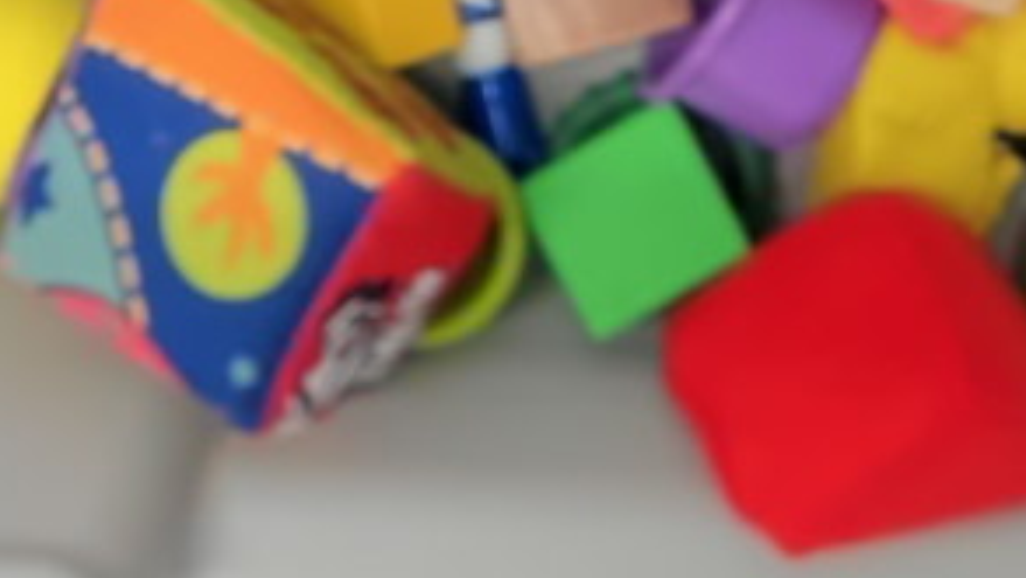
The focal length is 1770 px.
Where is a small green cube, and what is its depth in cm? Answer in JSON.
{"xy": [635, 211], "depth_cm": 45.1}
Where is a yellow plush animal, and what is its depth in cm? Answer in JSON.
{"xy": [1003, 68], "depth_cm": 44.2}
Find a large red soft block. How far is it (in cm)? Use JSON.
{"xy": [870, 376], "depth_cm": 42.0}
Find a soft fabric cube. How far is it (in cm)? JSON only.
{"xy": [232, 194], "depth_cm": 36.6}
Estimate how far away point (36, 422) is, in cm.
44.0
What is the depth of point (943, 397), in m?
0.406
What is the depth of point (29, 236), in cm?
39.2
